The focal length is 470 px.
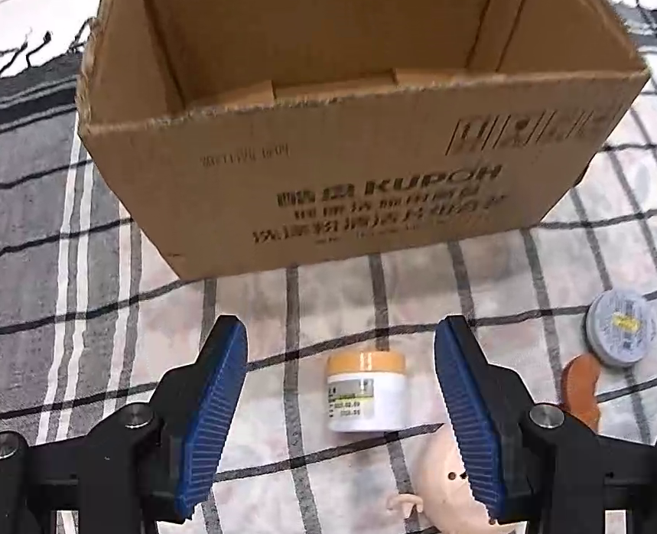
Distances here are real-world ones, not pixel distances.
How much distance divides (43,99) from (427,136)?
13.71 inches

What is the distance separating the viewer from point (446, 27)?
292 millimetres

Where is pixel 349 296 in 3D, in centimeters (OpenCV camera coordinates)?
(1.2, 1.7, 27.7)

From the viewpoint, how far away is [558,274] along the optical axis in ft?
0.915

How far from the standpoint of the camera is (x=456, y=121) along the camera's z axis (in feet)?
0.538

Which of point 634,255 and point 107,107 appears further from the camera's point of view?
point 634,255

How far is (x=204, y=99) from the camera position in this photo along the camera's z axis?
318mm

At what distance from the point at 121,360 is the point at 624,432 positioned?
0.311 meters

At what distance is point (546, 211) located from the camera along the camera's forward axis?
0.889 feet

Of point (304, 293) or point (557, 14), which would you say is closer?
point (557, 14)

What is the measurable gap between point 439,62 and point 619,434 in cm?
29.1

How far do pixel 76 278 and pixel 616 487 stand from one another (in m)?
0.307

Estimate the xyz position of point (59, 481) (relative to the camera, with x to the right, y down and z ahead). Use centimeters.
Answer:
(-4.8, 4.0, 6.9)

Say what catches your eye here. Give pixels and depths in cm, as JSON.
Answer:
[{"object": "round silver tin", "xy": [620, 327], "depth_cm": 24.6}, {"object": "orange lid", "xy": [366, 362], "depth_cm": 22.4}, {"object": "pale pink figurine", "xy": [456, 492], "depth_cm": 20.2}]

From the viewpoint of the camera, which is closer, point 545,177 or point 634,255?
point 545,177

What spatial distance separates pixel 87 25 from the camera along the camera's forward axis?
375mm

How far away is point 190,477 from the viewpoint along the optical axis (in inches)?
2.98

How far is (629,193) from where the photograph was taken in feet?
0.987
